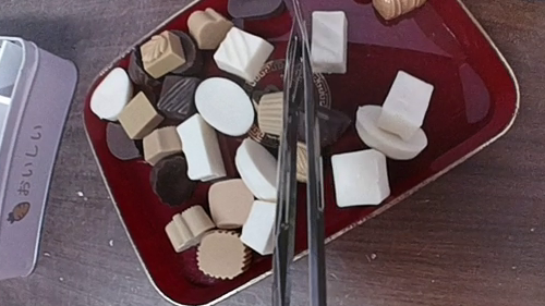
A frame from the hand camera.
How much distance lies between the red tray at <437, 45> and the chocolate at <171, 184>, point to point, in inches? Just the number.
6.9
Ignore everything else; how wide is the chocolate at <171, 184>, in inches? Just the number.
0.8
